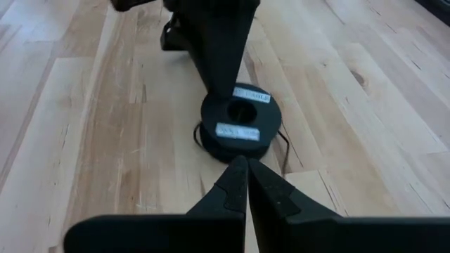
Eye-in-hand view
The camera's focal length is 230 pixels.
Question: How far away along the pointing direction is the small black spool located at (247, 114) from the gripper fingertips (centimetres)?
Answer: 9.7 cm

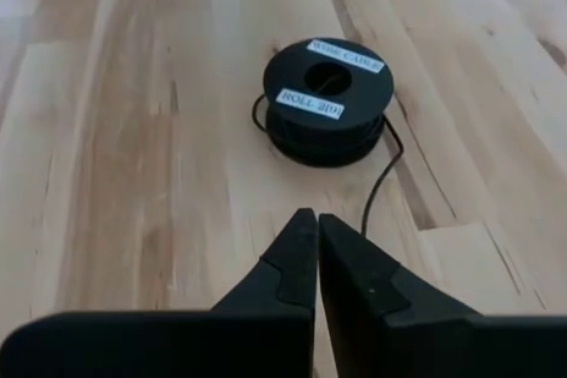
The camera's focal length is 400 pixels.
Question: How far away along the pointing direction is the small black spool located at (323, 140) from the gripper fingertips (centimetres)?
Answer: 8.9 cm

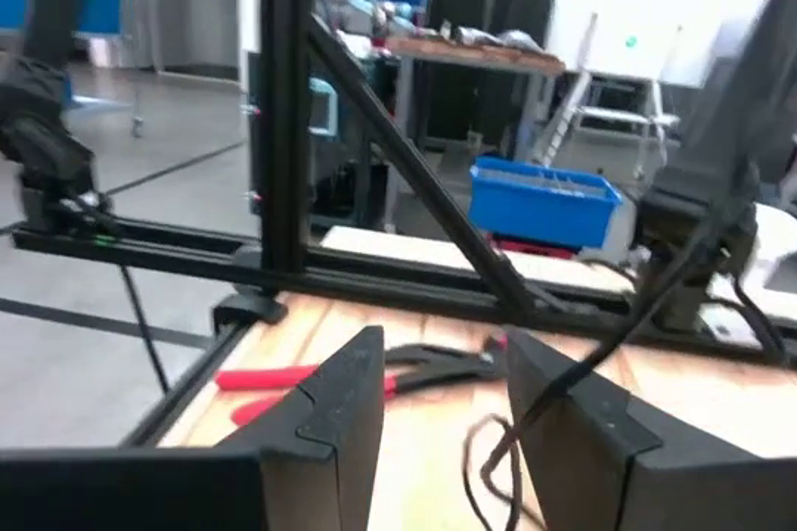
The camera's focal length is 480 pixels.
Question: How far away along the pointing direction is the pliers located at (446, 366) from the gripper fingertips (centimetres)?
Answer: 20.8 cm

